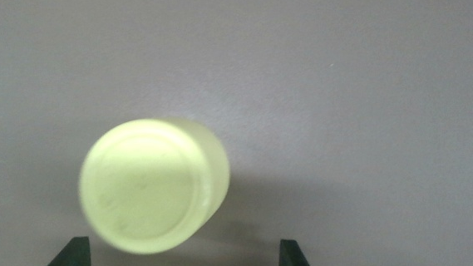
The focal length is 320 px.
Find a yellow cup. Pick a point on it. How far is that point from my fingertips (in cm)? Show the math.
Where the fingertips would meet: at (187, 248), depth ~ 16.4 cm
Yellow cup: at (154, 177), depth ~ 13.0 cm
Ahead = object depth - fingertip depth = 13.0 - 16.4 = -3.4 cm
Right of the fingertips ~ -1.1 cm
Down from the fingertips ~ -4.1 cm
Straight-line distance = sqrt(ahead**2 + right**2 + down**2) = sqrt((-3.4)**2 + (-1.1)**2 + (-4.1)**2) = 5.4 cm
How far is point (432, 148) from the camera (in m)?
0.213
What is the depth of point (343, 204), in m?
0.211
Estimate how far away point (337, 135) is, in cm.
21.5
